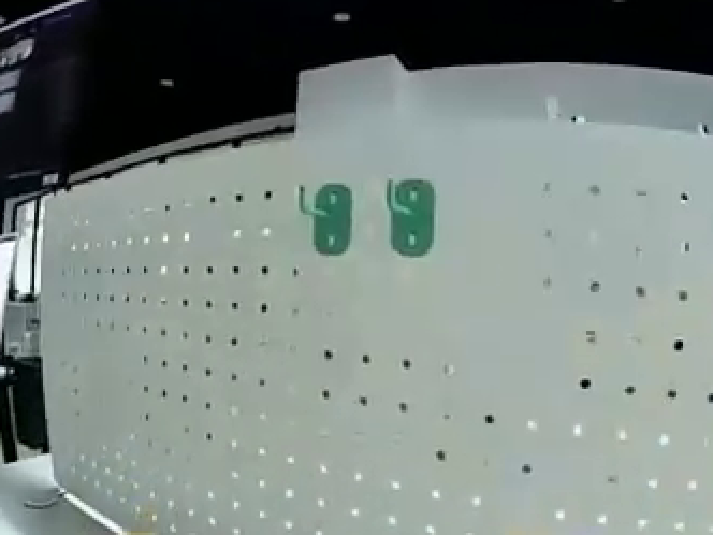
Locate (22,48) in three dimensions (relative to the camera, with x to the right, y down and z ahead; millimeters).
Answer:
(-573, -422, 580)

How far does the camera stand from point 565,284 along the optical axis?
0.225 m

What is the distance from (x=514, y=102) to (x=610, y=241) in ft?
9.050

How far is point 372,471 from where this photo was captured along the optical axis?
0.864 feet

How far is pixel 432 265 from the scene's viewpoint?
256 mm

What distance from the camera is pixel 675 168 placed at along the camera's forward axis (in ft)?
0.658

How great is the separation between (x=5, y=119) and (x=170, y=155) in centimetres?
378.8

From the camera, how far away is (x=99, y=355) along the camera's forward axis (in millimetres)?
386

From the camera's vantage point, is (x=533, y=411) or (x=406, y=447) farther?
(x=406, y=447)

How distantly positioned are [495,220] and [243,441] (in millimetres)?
229

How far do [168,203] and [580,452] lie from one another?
34.6 cm

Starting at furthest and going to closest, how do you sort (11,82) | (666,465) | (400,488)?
(11,82) > (400,488) > (666,465)

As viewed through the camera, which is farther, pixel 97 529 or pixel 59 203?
pixel 59 203

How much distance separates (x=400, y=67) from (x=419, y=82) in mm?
190

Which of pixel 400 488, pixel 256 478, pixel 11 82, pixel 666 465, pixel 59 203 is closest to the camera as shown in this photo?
pixel 666 465

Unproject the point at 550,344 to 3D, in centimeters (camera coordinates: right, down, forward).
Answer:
(10.5, 3.8, 22.6)

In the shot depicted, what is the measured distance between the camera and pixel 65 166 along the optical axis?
0.566 metres

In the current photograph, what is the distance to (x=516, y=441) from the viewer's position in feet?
0.750

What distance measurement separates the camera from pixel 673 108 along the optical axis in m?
2.176

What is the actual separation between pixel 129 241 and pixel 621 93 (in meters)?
2.905

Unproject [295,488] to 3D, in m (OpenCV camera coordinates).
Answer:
(-0.041, 0.152, 0.286)

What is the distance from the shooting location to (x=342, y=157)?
284 millimetres

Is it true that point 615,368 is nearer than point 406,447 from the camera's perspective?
Yes
